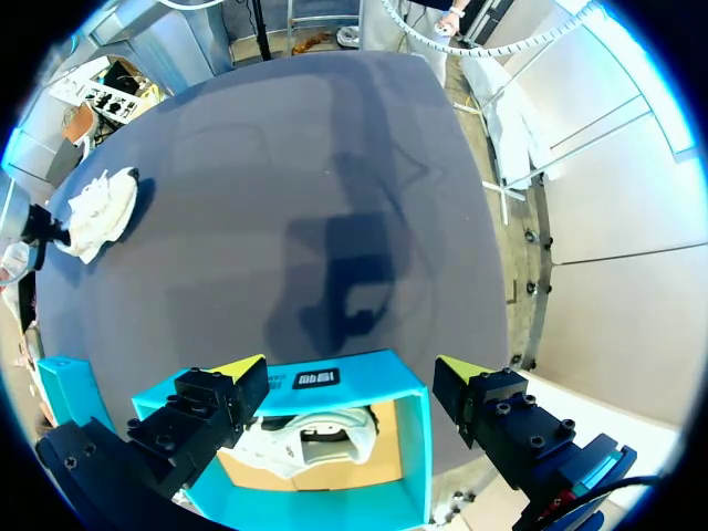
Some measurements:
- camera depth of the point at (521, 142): 102.9 centimeters
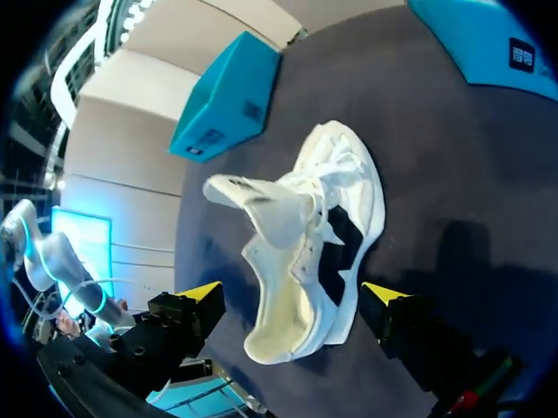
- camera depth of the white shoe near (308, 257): 14.3 centimeters
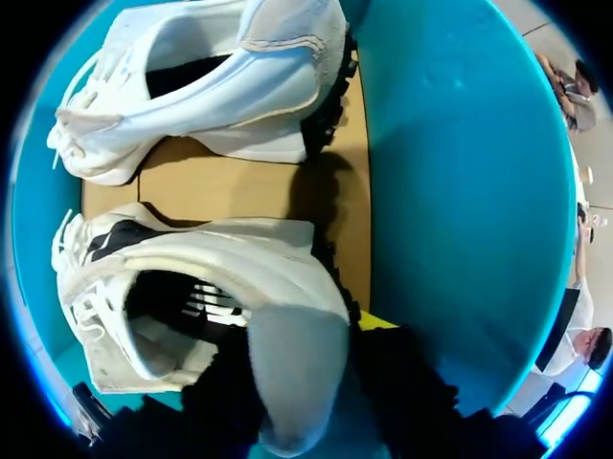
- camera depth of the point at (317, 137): 11.9 centimeters
